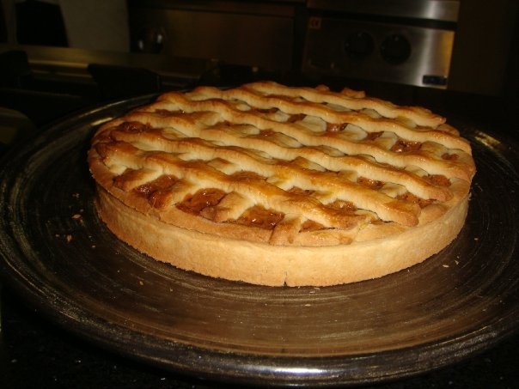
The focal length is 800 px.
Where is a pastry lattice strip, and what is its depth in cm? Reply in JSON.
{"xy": [314, 136], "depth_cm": 54.9}
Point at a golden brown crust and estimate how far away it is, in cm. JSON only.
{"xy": [281, 182], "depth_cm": 49.5}
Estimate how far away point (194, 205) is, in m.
0.484
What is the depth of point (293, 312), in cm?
45.2
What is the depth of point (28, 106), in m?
0.730
